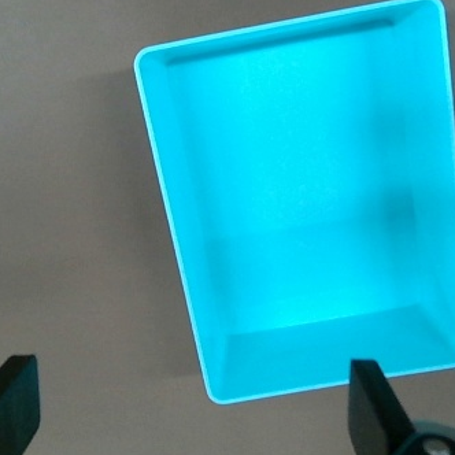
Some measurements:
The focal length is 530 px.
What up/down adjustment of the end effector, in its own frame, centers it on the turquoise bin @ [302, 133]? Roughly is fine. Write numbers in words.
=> six centimetres up
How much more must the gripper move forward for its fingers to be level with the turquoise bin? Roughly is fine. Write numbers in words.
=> thirty centimetres
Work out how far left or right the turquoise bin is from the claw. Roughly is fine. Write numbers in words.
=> seven centimetres right
